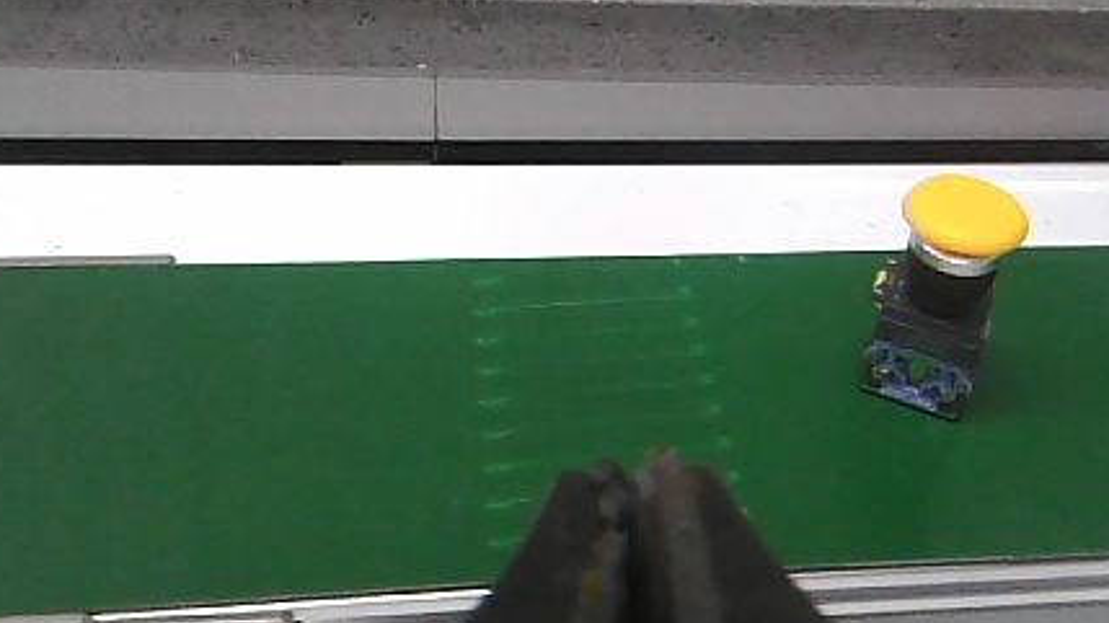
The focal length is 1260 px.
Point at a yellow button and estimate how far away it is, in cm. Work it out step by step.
Position in the image: (965, 215)
Opposite edges: (906, 215), (1027, 215)
Apparent span = 1027 - 906 = 121 px
True span ≈ 3.8 cm
Depth = focal length · true span / apparent span = 1260 · 3.8 / 121 = 39.6 cm
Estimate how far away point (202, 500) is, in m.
0.376
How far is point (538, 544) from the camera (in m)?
0.099
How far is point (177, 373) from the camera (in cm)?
41.6
